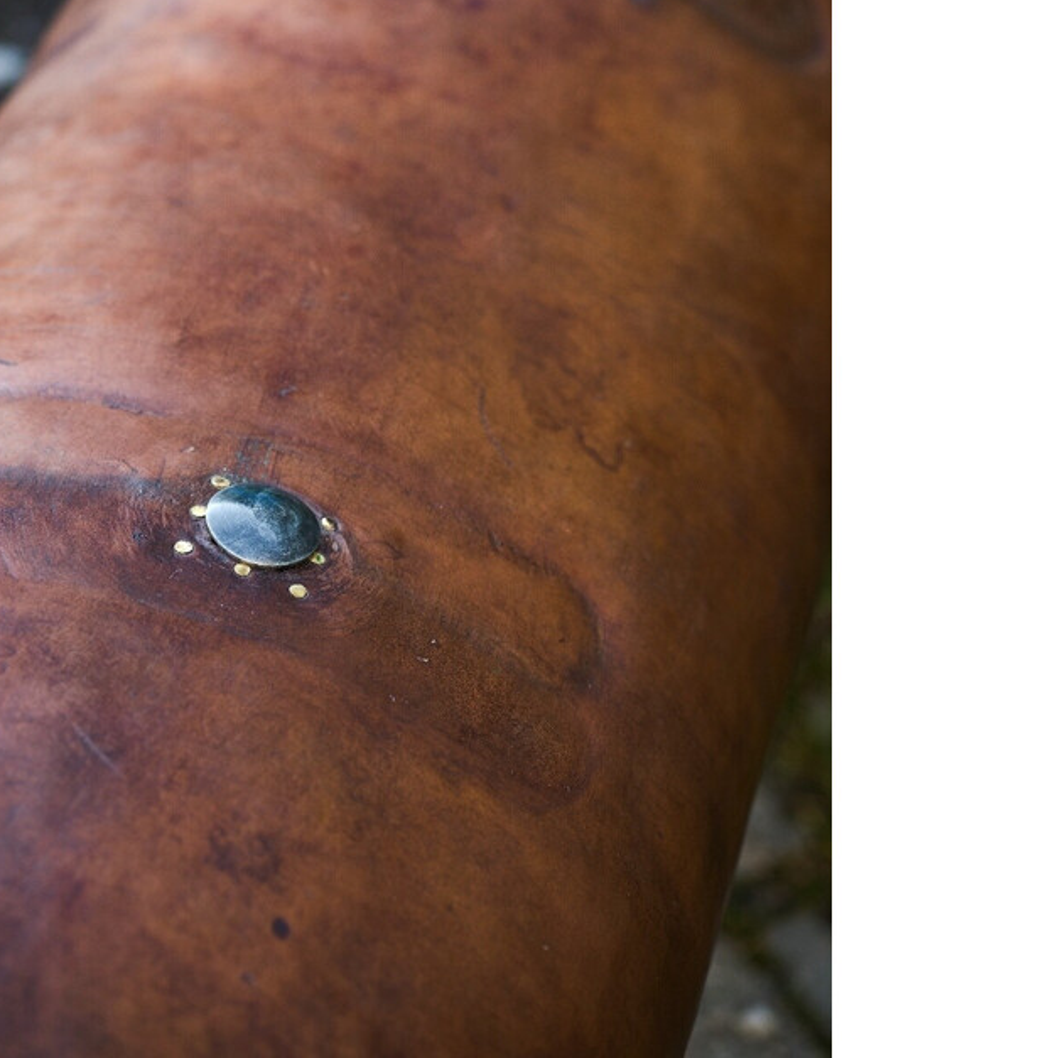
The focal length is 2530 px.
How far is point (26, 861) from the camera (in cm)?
43.0
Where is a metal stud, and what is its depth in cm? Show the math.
Location: (262, 525)
Opposite edges: (206, 507), (319, 540)
Size in pixels = √((319 − 206)² + (540 − 507)²) = 118 px
True size ≈ 2.2 cm
Distance = focal length × true size ÷ size in pixels = 2530 × 2.2 ÷ 118 = 47.2 cm
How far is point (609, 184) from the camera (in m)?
0.563
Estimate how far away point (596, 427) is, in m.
0.522
